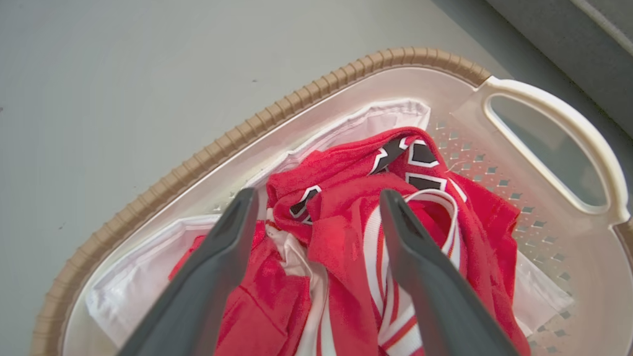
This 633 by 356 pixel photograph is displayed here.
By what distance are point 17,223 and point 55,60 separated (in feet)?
0.60

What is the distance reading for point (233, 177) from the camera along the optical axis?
17.7 centimetres

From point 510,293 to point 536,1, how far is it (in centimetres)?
30.5

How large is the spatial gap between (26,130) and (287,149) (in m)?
0.29

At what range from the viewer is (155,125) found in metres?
0.31

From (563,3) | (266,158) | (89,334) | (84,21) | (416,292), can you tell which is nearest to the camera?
(416,292)

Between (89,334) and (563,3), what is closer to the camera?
(89,334)

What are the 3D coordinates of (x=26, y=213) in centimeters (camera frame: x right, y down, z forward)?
(-27.2, 3.4, 26.8)

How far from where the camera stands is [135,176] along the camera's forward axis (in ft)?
0.96

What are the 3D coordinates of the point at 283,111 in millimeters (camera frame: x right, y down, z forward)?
(-18, -37, 168)

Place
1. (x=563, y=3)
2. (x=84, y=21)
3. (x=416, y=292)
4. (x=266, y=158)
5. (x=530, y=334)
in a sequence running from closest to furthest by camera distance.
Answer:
(x=416, y=292) → (x=266, y=158) → (x=530, y=334) → (x=563, y=3) → (x=84, y=21)

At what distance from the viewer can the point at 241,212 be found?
0.297 ft

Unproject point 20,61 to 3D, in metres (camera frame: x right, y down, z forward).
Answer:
(-0.328, -0.130, 0.313)

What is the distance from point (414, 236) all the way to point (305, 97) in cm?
11.2

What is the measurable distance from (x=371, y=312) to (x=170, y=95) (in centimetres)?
30.1

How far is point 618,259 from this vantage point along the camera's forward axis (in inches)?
6.85

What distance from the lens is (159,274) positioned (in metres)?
0.16

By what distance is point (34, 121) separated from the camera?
0.29 m

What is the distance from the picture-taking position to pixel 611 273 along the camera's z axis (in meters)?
0.18

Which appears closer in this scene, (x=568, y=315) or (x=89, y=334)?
(x=89, y=334)

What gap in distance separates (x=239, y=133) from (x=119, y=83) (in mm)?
250

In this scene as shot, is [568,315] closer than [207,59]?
Yes

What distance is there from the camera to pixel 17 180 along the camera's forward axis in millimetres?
275
